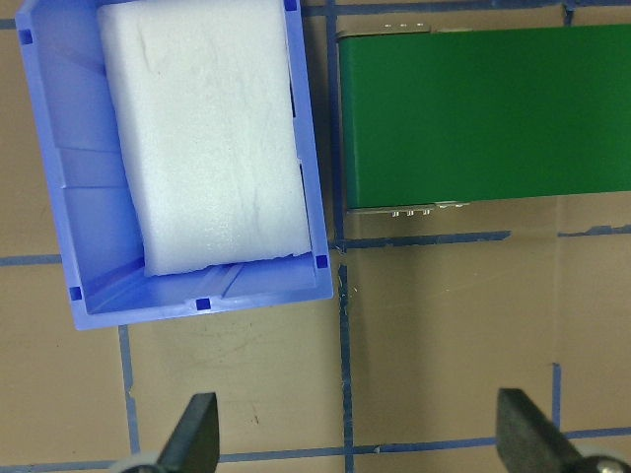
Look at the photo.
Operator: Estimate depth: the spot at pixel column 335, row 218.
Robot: 0.486 metres.
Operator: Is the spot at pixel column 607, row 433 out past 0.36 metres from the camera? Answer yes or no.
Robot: Yes.
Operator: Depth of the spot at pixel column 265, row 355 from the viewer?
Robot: 0.503 metres.
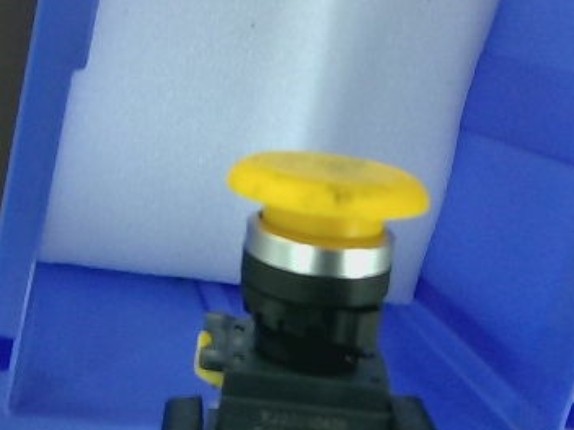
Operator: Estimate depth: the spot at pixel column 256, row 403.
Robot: 0.145 metres.
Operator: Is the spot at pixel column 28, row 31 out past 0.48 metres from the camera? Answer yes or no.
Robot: No.
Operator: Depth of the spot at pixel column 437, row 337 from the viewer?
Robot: 0.342 metres.
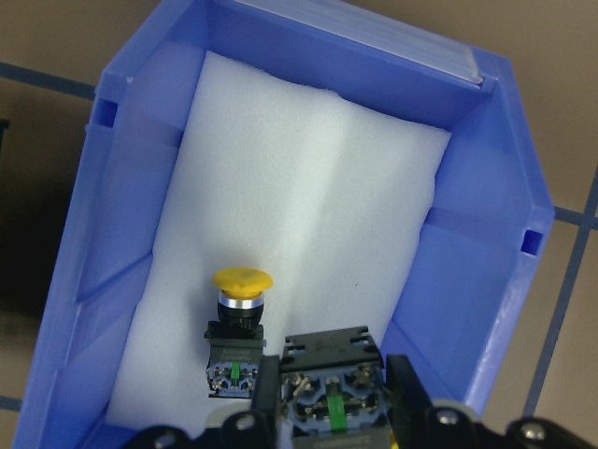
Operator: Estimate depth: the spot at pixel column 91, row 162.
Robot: 0.175 metres.
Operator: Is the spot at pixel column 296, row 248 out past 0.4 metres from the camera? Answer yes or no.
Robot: No.
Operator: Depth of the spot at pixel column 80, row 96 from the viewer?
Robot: 0.303 metres.
